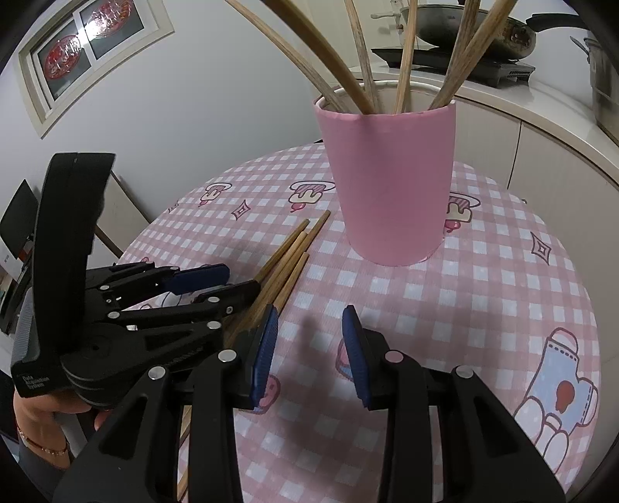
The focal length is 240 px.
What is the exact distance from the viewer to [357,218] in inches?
5.77

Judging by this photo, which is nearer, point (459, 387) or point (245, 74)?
point (459, 387)

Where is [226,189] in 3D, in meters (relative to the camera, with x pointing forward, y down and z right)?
(0.306, -0.087, -0.112)

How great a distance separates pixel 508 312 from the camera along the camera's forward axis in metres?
0.111

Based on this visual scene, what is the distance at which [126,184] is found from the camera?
113.8cm

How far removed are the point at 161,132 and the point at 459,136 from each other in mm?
1471

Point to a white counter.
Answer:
(542,112)

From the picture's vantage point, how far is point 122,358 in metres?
0.065

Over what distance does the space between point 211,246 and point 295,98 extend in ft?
5.033

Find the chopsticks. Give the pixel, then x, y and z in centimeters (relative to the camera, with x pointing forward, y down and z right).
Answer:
[290,255], at (19.1, 0.2, -1.4)

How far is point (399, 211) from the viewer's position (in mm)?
124

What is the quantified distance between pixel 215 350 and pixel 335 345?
72mm

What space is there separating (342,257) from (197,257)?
0.489 ft

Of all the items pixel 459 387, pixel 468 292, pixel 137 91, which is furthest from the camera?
pixel 137 91

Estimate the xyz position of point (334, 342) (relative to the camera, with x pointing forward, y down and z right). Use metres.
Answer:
(0.139, 0.055, 0.016)

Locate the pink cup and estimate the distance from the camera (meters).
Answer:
[391, 181], 0.110 meters

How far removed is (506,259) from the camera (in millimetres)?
133

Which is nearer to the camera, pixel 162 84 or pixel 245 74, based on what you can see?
pixel 162 84

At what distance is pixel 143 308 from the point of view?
0.667 feet

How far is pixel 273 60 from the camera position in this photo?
3.706 ft
